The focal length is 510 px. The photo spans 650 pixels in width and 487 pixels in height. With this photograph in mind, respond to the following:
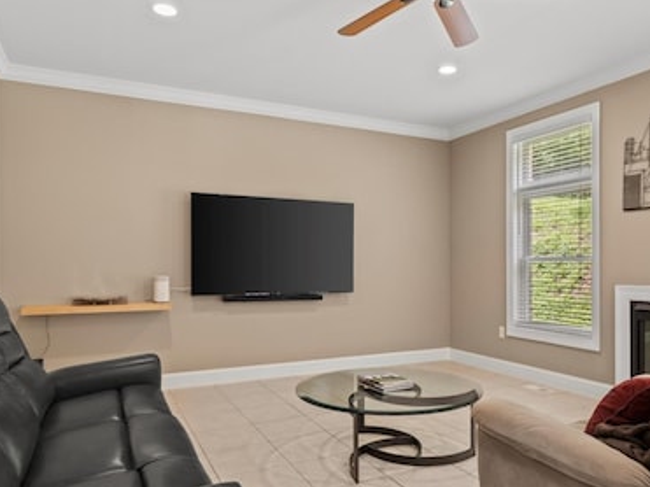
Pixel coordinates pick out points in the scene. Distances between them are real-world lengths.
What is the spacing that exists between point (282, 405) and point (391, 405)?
1725 millimetres

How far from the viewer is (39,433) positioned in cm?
207

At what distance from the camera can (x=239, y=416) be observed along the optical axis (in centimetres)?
378

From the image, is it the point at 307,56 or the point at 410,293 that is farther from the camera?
the point at 410,293

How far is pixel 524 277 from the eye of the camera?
4976mm

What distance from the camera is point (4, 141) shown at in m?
4.22

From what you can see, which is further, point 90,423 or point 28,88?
point 28,88

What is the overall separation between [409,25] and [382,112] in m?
1.96

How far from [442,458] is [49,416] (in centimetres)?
197

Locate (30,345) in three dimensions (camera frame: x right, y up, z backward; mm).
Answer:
(-2364, -836, -4245)

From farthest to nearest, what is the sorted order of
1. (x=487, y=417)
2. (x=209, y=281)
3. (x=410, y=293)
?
1. (x=410, y=293)
2. (x=209, y=281)
3. (x=487, y=417)

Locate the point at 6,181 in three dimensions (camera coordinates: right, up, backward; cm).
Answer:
(-251, 48, -422)

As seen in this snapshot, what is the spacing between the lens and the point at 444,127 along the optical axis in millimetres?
5847

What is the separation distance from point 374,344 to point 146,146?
3.00m

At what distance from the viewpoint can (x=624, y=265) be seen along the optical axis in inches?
155

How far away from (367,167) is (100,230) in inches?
106

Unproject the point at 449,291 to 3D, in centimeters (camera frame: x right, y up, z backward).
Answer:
(148, -57, -592)

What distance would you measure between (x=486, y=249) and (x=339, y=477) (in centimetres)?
340

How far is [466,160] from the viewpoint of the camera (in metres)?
5.68

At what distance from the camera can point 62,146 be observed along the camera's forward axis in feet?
14.4

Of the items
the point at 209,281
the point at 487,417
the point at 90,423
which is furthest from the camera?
the point at 209,281

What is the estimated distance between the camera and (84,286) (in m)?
4.39

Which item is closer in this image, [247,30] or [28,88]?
[247,30]
